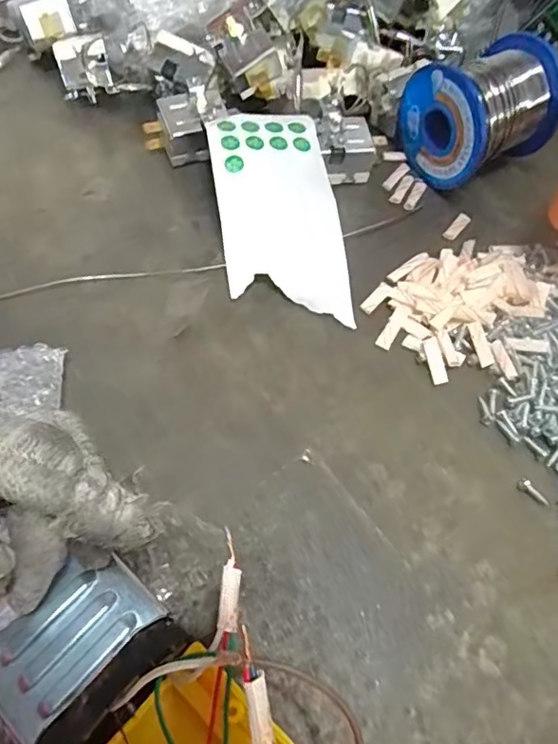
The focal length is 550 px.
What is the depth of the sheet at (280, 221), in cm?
28.8
